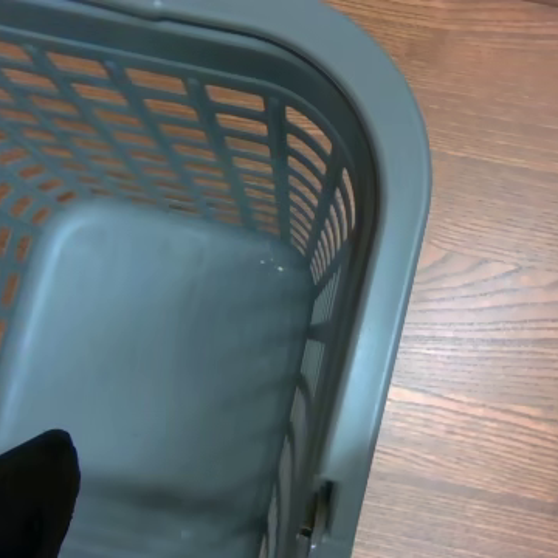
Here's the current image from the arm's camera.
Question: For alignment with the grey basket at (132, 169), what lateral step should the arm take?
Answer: Left by 13.2 cm

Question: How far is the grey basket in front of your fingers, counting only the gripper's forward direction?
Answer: 25.8 cm

